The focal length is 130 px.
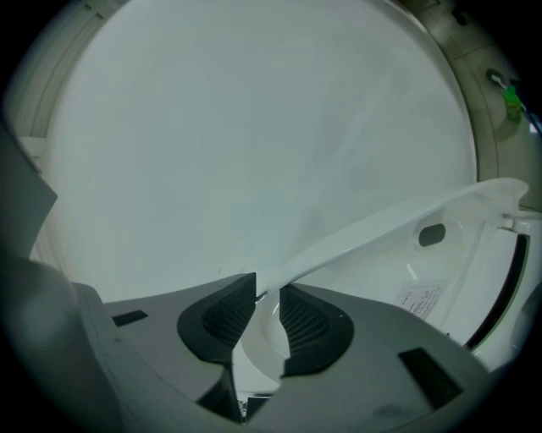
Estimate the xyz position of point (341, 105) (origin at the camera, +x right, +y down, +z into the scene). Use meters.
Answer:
(0.081, -0.120, 0.102)

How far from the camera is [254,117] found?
0.363 ft

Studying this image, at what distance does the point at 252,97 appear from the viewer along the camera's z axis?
10.5 cm

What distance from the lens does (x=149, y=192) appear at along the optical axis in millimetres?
122

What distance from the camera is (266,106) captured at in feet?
0.355

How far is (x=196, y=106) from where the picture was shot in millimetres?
107

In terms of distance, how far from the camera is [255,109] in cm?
10.8

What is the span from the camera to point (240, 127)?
11.2 cm

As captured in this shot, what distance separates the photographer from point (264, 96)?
104 millimetres

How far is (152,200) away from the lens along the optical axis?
4.89 inches
